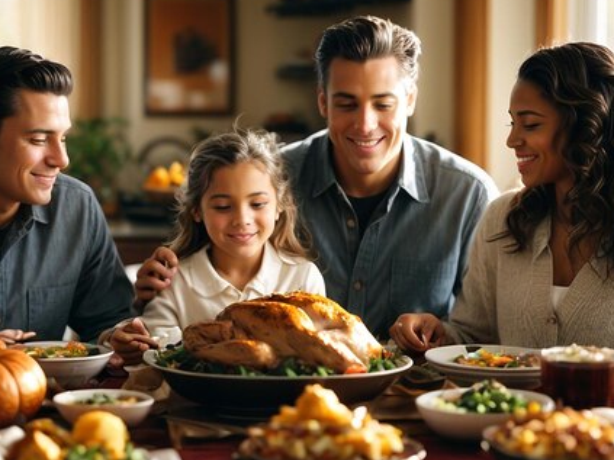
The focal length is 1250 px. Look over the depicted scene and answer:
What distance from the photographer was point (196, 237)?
3.22 metres

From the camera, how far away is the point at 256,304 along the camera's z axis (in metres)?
2.16

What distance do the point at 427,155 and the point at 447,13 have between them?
3.27m

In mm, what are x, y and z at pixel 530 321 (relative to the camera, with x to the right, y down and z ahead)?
(493, 202, 2784)

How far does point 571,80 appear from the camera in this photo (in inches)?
110

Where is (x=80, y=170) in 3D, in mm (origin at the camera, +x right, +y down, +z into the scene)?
(-1392, -366, 7662)

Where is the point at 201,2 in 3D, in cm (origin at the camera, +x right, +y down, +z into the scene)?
(-68, -146, 798)

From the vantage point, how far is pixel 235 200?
309 cm

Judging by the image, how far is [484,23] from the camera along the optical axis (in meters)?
6.13

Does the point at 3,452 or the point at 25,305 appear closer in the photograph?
the point at 3,452

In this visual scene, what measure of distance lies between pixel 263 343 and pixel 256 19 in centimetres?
621

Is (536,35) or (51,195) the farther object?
(536,35)

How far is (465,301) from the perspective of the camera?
2.98 metres

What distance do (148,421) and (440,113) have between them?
15.6 ft

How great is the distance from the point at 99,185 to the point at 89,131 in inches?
13.5

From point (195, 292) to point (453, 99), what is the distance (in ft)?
12.6

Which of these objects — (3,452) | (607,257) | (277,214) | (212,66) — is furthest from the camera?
(212,66)

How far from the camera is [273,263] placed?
10.3ft

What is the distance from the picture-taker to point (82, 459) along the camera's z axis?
1657mm

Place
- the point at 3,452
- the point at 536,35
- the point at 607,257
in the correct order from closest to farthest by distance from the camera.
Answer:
1. the point at 3,452
2. the point at 607,257
3. the point at 536,35

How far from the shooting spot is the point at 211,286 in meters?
3.07

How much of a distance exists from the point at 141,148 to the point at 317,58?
15.6 feet
